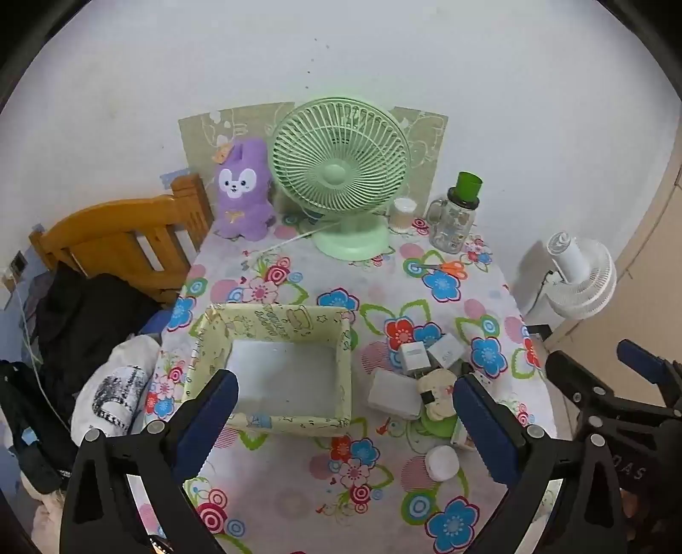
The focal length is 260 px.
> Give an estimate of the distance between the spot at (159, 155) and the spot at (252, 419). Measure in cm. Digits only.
63.1
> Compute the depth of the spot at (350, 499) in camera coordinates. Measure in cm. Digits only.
27.0
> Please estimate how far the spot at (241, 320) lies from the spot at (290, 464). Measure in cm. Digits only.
21.4
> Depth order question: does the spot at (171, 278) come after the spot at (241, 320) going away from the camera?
yes
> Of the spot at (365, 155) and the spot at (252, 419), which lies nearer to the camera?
spot at (252, 419)
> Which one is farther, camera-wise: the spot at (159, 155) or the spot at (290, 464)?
spot at (159, 155)
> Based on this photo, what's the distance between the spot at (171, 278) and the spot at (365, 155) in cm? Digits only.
74.6
